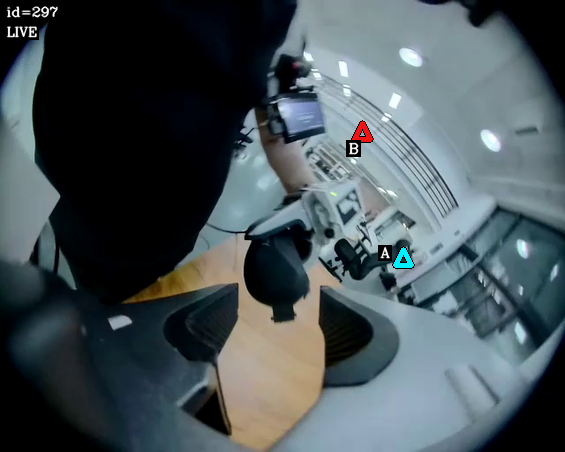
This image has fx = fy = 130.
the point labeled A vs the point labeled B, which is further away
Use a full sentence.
Between the point labeled A and the point labeled B, the object deeper in the scene is the point labeled B.
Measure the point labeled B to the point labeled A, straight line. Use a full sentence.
The distance of the point labeled B from the point labeled A is about 13.4 ft.
